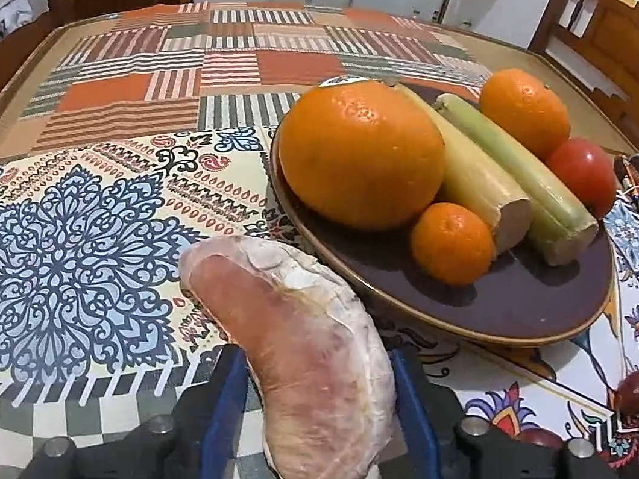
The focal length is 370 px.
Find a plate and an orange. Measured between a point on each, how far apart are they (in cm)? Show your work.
Plate: pixel (525, 303), depth ≈ 14.5 cm
Orange: pixel (361, 153), depth ≈ 11.9 cm
Difference across the image ≈ 9.4 cm
Depth difference = 14.5 − 11.9 = 2.6 cm
Distance = √(difference across the image² + depth difference²) = √(9.4² + 2.6²) = 9.8 cm
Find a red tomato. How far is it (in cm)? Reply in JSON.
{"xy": [579, 161], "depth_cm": 15.7}
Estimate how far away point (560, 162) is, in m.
0.165
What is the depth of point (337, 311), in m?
0.118
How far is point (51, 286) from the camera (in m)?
0.131
